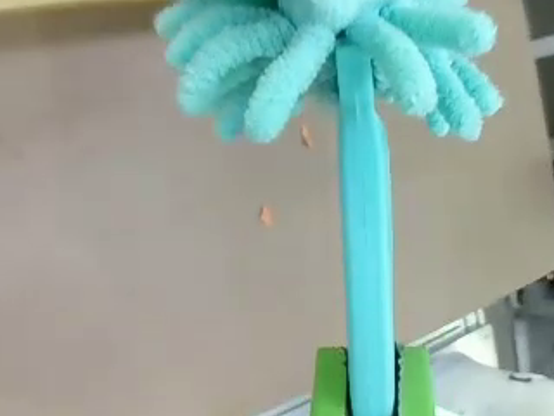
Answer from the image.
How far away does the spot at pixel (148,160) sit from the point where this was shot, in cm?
approx. 57.7 cm
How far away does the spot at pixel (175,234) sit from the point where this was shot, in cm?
approx. 58.8 cm
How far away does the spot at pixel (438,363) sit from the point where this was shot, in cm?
approx. 93.5 cm
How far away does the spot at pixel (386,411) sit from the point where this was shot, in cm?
approx. 12.0 cm
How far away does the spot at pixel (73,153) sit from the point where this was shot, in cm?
approx. 54.0 cm
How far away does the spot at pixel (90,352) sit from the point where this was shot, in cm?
approx. 54.1 cm
